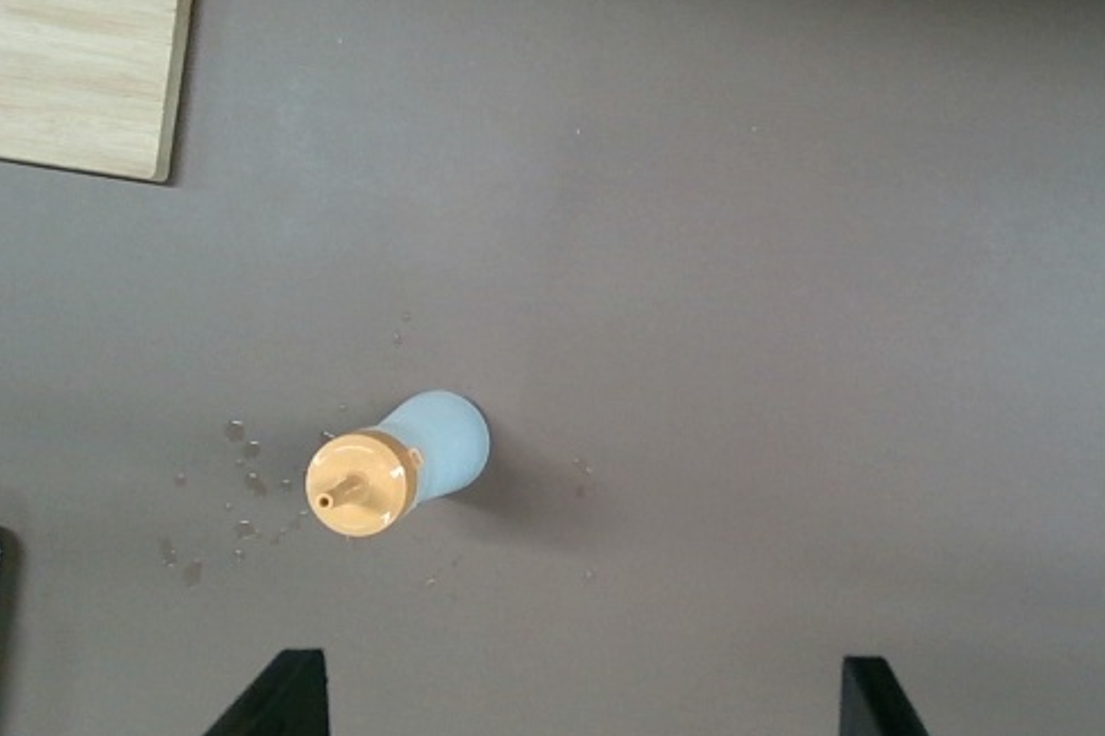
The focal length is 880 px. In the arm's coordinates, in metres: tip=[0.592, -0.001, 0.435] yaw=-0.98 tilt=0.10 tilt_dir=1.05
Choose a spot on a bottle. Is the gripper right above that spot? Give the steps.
Bottle: pixel (367, 476)
Where the gripper would land: (657, 427)
Gap right in the picture ≈ -0.143 m
Gap up in the picture ≈ -0.007 m
Picture right, in the arm's axes = (cos(yaw), sin(yaw)) = (cos(-0.98), sin(-0.98)) = (0.557, -0.830)
Picture up, in the arm's axes = (-sin(yaw), cos(yaw)) = (0.830, 0.557)
Move = gap right · picture right + gap up · picture up = -0.143 · (0.557, -0.830) + (-0.007) · (0.830, 0.557) = (-0.085, 0.115) m
Target = tip + move = (0.592, -0.001) + (-0.085, 0.115) = (0.507, 0.114) m
Length of the move = √((-0.085)² + 0.115²) = 0.143 m
Lined up (within 0.02 m)? 0.143 ≥ 0.02, so no
